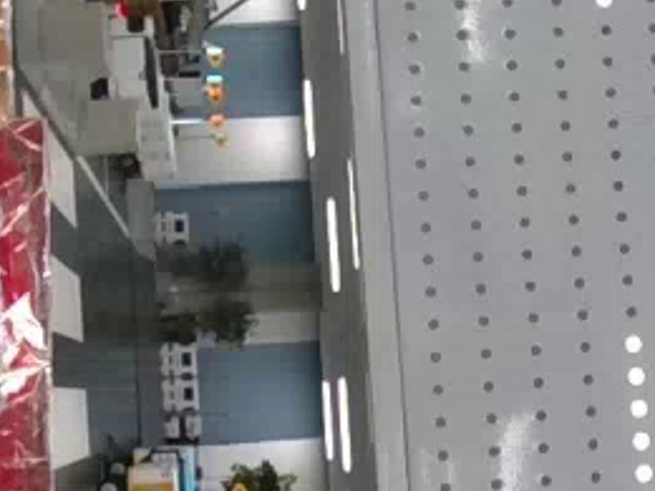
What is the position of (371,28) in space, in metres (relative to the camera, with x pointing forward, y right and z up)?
(0.512, 0.021, 0.106)

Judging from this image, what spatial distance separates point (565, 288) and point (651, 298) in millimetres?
44

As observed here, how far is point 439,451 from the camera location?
47.9cm

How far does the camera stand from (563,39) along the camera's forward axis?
1.717 ft

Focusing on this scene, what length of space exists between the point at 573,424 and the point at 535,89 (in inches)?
6.65

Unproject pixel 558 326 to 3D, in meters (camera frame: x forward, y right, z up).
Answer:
(0.497, 0.113, -0.041)

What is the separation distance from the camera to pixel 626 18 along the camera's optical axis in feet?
1.73

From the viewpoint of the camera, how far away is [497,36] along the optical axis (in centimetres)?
52.0

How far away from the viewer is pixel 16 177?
0.43 m

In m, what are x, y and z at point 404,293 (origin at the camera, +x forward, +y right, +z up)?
(0.490, 0.037, -0.024)

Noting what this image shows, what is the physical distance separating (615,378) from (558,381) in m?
0.03

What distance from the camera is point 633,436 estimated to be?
49.1cm

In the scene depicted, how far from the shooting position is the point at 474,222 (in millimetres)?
503

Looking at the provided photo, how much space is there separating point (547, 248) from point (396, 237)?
0.08 meters

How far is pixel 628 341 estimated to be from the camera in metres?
0.50

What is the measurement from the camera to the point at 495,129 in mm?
511

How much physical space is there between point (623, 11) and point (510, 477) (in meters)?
0.24
